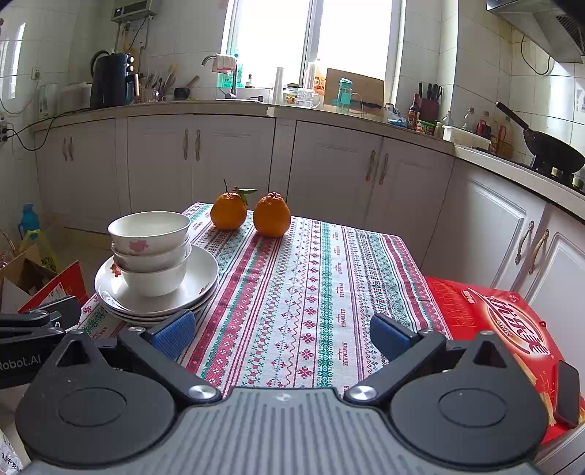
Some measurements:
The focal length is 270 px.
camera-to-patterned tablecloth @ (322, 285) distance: 45.7 cm.
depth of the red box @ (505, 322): 40.9 cm.
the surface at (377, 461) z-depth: 3.3 cm.
